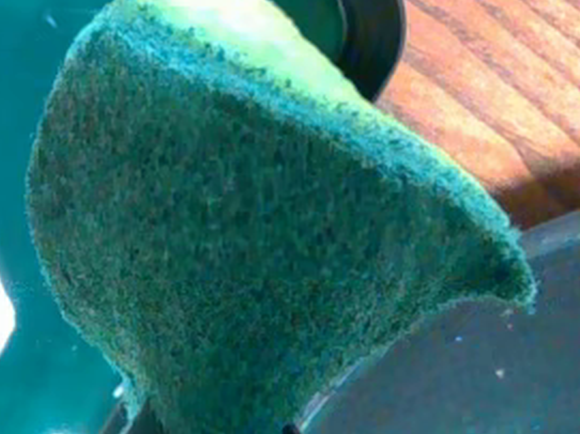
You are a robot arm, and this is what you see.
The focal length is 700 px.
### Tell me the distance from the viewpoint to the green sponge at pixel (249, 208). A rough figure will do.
approx. 0.07m

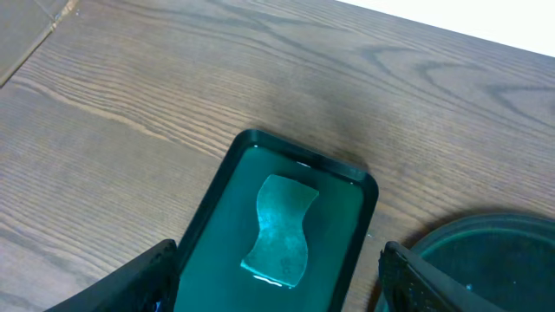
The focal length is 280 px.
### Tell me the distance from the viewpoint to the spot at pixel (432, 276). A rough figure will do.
approx. 0.07m

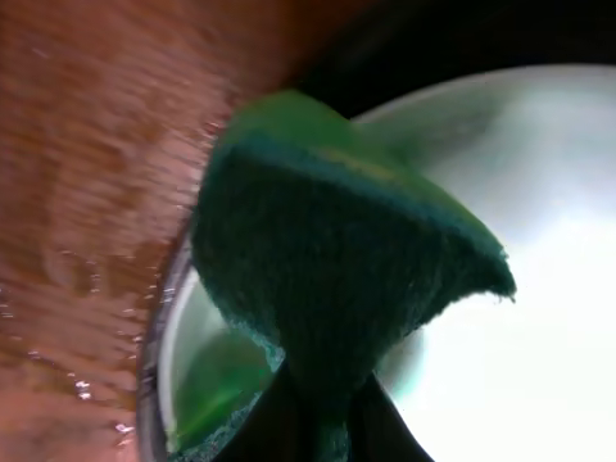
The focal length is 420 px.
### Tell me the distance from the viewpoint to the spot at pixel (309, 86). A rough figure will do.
approx. 0.11m

